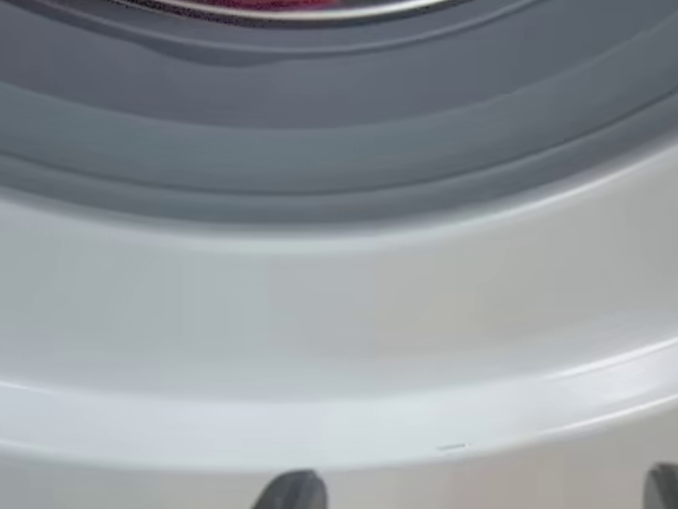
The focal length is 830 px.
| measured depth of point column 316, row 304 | 9.3 in |
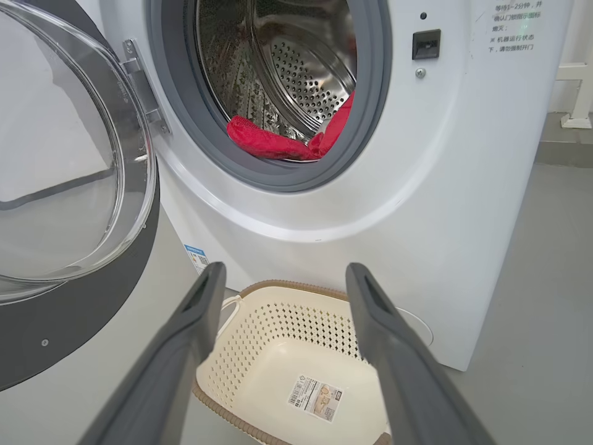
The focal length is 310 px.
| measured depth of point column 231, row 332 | 19.8 in |
